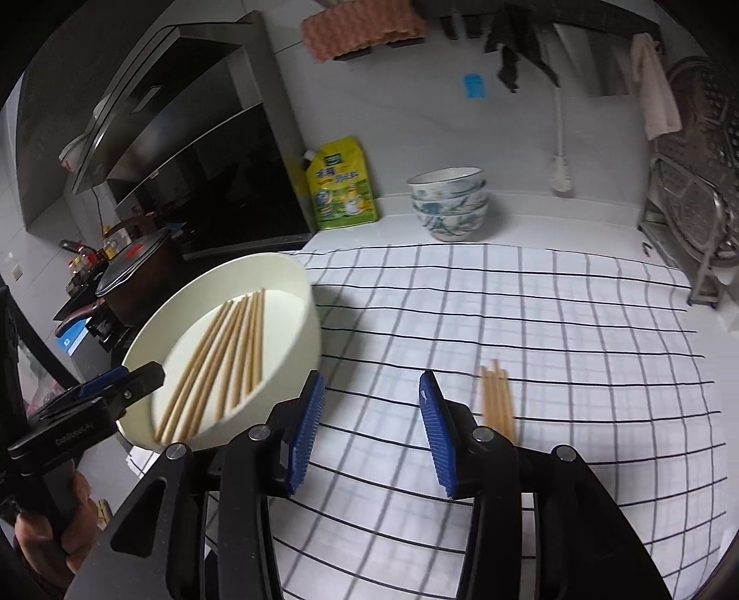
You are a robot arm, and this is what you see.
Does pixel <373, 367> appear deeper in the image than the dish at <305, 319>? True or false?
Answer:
true
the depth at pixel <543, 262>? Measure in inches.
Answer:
Estimated at 12.0 inches.
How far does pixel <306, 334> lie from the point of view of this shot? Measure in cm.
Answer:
About 24.1 centimetres.
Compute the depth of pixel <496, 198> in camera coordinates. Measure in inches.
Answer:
About 17.4 inches.
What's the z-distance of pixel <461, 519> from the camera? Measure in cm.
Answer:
Somewhere near 15.9 centimetres.
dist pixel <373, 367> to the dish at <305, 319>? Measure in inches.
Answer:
Straight line: 3.5 inches.
